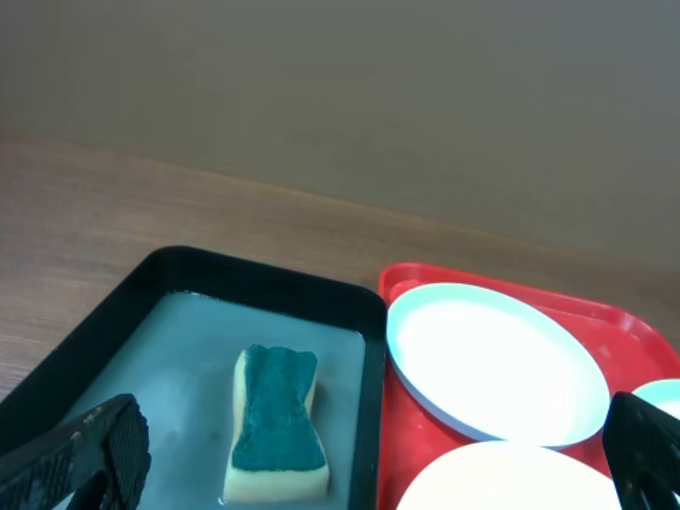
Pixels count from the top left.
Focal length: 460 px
Question: Distance between the surface at (489, 284) and the surface at (264, 44) please
Answer: approx. 36.0 centimetres

Question: Estimate depth: the surface at (489, 284).
Answer: approx. 47.5 centimetres

Question: Give me the range from the camera to the surface at (560, 437).
Answer: approx. 31.9 centimetres

Question: the camera and the surface at (458, 139) more than 110 centimetres apart? Answer yes or no.
Answer: no

Question: camera to the surface at (72, 285) distance pls
Answer: approx. 37.1 centimetres

Question: Based on this photo, what's the distance between the surface at (2, 325) and the surface at (560, 437)?
Answer: approx. 39.4 centimetres

